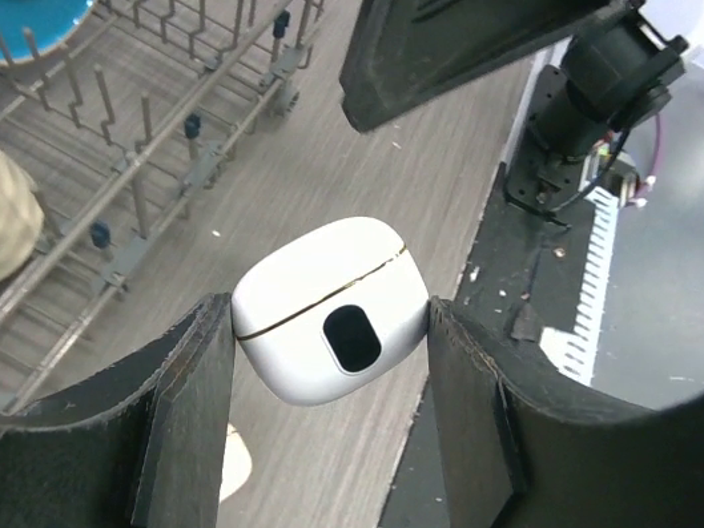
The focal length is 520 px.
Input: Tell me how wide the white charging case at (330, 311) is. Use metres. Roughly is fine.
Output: 0.05 metres
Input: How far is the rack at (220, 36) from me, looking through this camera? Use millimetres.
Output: 480 millimetres
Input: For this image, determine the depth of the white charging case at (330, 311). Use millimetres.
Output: 134 millimetres
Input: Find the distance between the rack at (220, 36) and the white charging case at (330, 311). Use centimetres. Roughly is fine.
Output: 42 centimetres
